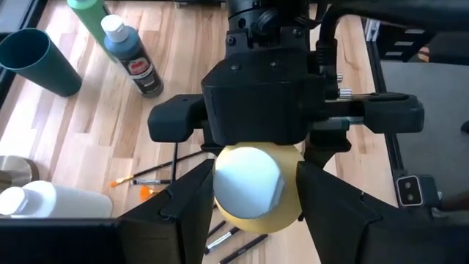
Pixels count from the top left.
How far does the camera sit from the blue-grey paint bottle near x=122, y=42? roughly 333 millimeters
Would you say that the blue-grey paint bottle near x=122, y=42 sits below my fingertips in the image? no
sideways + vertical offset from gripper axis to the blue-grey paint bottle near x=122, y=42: left by 171 millimeters / up by 63 millimeters
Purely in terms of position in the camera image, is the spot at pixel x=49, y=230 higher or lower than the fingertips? lower
